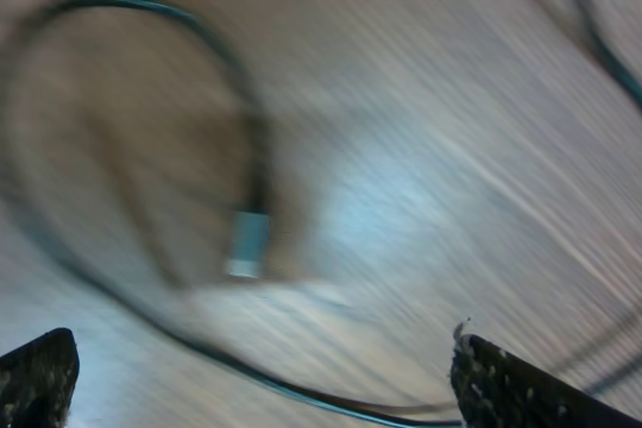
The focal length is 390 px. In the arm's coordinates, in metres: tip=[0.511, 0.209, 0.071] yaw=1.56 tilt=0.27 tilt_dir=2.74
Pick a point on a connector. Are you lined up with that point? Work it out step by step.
Connector: at (252, 221)
Spot straight below the gripper: (248, 257)
Error right in the image ≈ 0.002 m
Error up in the image ≈ 0.016 m
Image right, in the arm's axes = (cos(yaw), sin(yaw)) = (cos(1.56), sin(1.56)) = (0.011, 1.000)
Image up, in the arm's axes = (-sin(yaw), cos(yaw)) = (-1.000, 0.011)
Move = error right × image right + error up × image up = 0.002 × (0.011, 1.000) + 0.016 × (-1.000, 0.011) = (-0.016, 0.002) m
Goal = tip + move = (0.511, 0.209) + (-0.016, 0.002) = (0.495, 0.211) m
Length of the move = √((-0.016)² + 0.002²) = 0.016 m
Lined up (within 0.02 m)? 0.016 < 0.02, so yes
